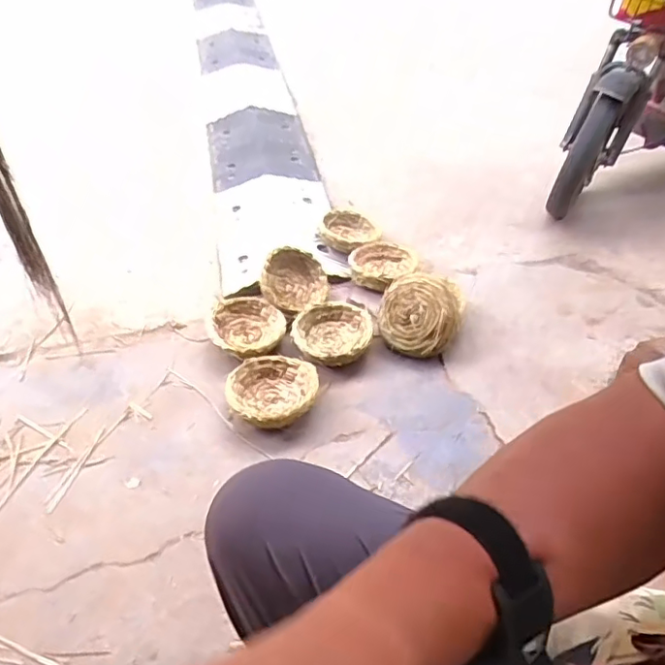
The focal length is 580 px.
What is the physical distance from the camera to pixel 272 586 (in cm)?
45.4

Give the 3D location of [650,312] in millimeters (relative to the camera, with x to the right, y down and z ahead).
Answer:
(782, -49, 1423)

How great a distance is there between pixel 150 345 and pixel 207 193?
2.437 ft

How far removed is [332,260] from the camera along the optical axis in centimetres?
158.1

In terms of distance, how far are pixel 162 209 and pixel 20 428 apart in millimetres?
936

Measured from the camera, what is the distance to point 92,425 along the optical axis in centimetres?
118.0

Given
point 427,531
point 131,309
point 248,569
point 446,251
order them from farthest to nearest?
point 446,251 > point 131,309 > point 248,569 > point 427,531

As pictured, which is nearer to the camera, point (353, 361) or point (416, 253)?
point (353, 361)

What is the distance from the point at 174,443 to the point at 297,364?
0.294 meters

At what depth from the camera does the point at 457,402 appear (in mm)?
1205

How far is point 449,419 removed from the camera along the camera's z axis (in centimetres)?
118.5

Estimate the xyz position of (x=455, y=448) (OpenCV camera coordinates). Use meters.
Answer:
(0.240, 0.227, 1.135)

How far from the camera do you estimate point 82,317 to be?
4.735 feet

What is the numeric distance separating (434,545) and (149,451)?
0.998 meters

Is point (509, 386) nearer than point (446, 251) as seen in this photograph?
Yes

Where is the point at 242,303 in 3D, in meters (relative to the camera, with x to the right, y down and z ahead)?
(-0.214, -0.068, 1.383)

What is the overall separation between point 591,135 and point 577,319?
51.7 centimetres

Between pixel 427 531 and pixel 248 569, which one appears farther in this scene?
pixel 248 569

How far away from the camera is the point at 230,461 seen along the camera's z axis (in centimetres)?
110.6

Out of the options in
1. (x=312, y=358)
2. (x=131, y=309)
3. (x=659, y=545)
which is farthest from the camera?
(x=131, y=309)

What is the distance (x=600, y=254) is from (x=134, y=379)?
1255 millimetres

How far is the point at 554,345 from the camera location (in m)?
1.325

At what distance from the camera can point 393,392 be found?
1.240 m
